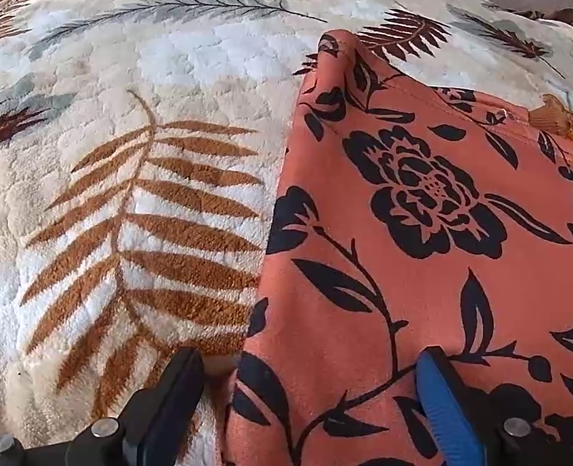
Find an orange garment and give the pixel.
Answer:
[460,263]

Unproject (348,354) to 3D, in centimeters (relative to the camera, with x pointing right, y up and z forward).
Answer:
(1.8, -3.7, 10.8)

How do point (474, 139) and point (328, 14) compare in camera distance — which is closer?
point (474, 139)

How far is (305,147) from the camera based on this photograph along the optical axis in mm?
147

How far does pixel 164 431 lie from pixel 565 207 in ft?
0.72

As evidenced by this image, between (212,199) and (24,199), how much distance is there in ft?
0.32

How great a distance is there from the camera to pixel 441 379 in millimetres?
93

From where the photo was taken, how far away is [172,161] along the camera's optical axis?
173mm

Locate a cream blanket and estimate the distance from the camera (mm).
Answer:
[61,170], 166 mm

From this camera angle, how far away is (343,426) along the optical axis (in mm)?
95

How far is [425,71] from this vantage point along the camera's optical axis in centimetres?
26.4

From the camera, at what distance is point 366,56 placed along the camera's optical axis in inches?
7.74

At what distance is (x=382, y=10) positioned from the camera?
0.31 m

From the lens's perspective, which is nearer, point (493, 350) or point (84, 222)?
point (493, 350)

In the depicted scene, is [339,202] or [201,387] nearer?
[201,387]

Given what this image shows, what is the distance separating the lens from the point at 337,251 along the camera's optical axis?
126 mm

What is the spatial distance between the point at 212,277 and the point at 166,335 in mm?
29

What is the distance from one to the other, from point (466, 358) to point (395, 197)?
0.229 ft

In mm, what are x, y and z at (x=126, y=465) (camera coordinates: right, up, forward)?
(-36, -50, 65)
